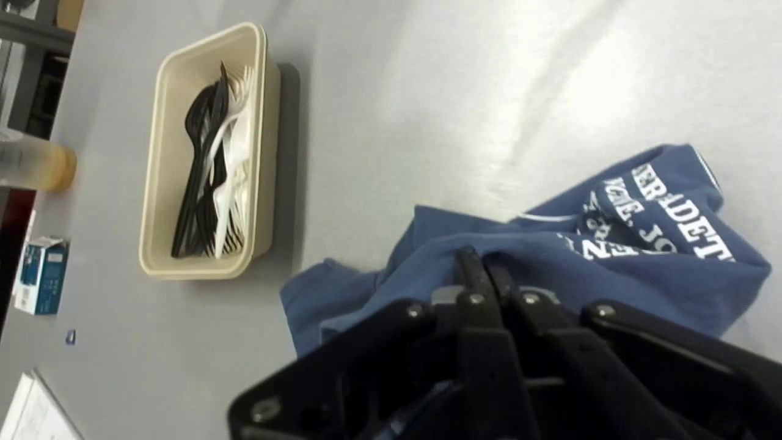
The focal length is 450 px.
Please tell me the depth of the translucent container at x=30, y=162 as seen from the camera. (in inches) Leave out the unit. 22.8
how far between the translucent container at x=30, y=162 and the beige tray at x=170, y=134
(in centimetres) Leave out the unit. 27.3
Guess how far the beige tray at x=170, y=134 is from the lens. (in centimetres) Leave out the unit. 45.5
